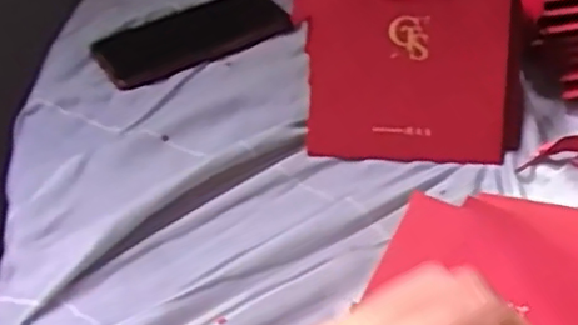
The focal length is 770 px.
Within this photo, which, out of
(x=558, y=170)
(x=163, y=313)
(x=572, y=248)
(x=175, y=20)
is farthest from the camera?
(x=175, y=20)

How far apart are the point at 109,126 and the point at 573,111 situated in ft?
1.176

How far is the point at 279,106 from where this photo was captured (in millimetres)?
607

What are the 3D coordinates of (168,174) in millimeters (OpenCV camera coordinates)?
(-83, 8, 546)

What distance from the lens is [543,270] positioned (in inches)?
15.29

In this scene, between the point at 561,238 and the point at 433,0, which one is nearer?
the point at 561,238

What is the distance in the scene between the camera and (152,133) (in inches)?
23.40

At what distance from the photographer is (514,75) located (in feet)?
1.786

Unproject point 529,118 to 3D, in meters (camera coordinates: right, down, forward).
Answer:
(0.177, -0.033, 0.558)

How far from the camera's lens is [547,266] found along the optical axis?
389 mm

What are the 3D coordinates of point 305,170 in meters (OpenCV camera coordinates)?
(0.012, 0.006, 0.556)

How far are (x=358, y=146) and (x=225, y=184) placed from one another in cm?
9.8

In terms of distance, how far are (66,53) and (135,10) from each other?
7.4cm

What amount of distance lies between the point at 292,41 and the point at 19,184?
0.838 ft

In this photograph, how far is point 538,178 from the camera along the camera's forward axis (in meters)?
0.521

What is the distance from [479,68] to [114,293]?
0.287 m

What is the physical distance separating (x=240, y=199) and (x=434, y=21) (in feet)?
0.605

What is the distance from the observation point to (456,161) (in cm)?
54.6

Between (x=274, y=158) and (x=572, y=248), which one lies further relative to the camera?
(x=274, y=158)

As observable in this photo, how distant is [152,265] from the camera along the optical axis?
50.2cm

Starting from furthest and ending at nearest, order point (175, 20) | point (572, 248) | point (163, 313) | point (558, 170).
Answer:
point (175, 20)
point (558, 170)
point (163, 313)
point (572, 248)

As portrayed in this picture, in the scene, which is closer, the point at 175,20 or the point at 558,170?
the point at 558,170

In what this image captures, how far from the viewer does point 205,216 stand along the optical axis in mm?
526
